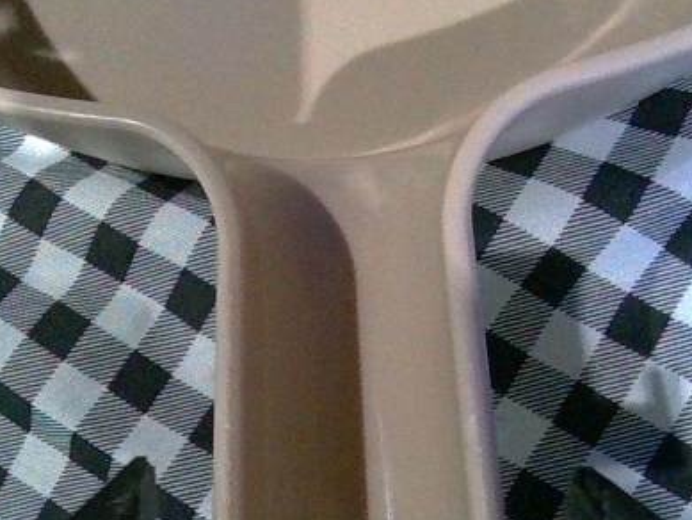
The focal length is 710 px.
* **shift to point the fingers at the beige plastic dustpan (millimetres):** left 2, up 44
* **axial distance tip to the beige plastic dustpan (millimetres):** 89
